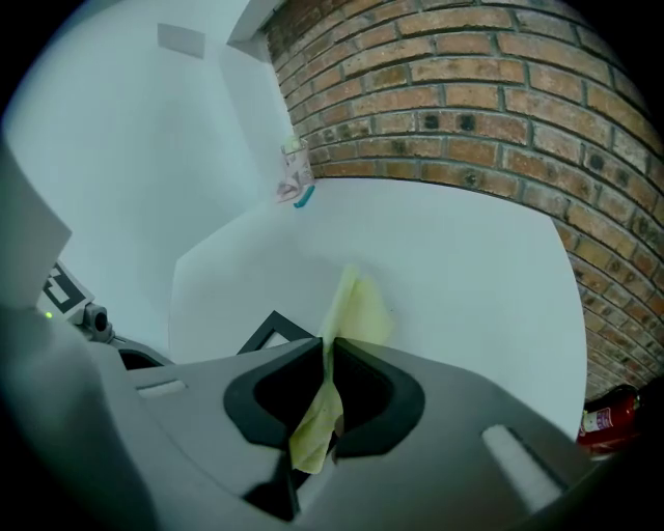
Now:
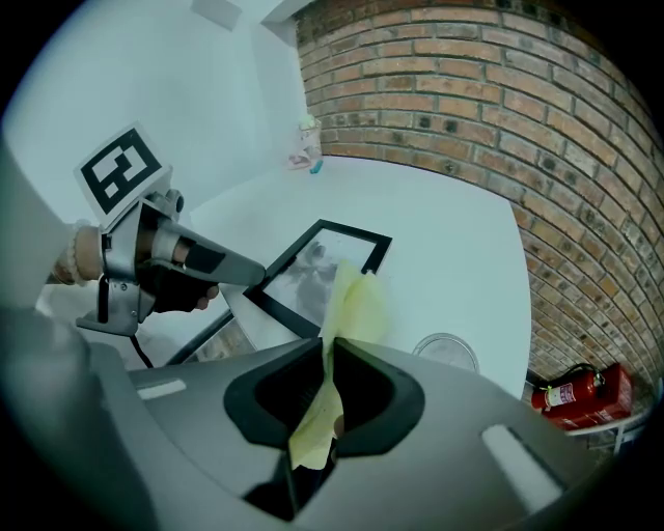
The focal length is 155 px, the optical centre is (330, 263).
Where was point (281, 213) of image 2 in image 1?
[243, 282]
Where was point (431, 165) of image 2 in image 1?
[446, 177]
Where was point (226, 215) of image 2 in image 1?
[198, 275]
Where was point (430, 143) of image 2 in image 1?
[442, 149]
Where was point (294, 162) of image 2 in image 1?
[281, 192]
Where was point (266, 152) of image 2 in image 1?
[252, 184]
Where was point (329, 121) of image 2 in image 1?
[317, 139]
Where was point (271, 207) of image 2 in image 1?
[237, 270]
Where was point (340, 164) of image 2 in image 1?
[336, 187]
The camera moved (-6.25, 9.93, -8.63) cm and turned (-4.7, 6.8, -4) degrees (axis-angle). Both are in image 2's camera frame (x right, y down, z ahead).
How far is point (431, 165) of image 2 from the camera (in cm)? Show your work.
In image 1: (446, 177)
Lens distortion: too large to triangulate
Estimated depth ≈ 39.6 cm
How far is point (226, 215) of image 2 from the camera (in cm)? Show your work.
In image 1: (198, 275)
Lens distortion: too large to triangulate
Estimated depth ≈ 32.6 cm
